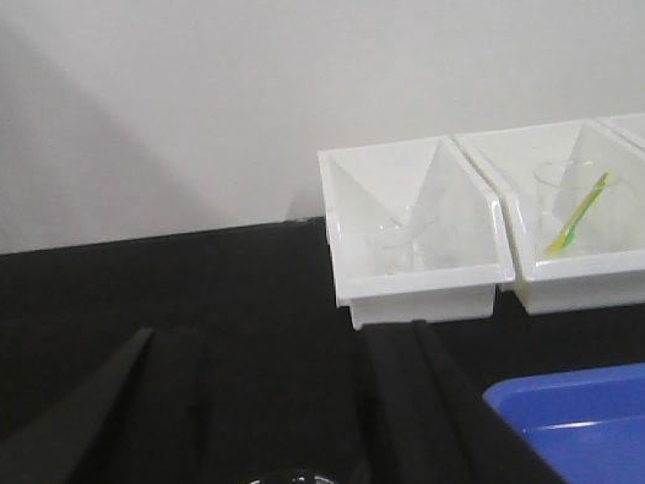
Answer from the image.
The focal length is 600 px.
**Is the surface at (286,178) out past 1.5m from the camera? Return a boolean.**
false

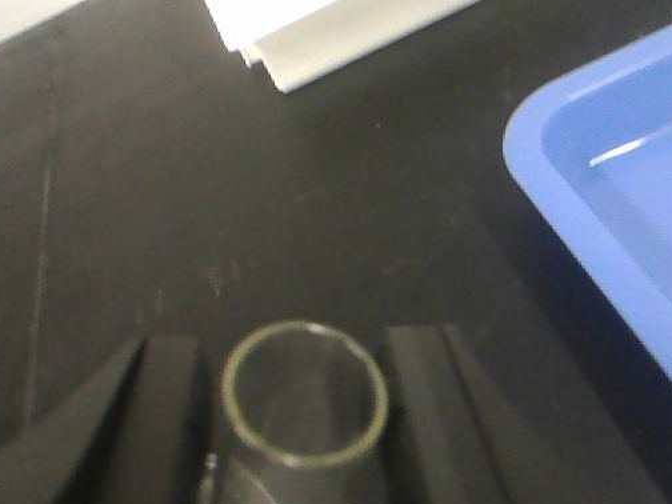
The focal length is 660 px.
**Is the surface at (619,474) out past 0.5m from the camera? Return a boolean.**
false

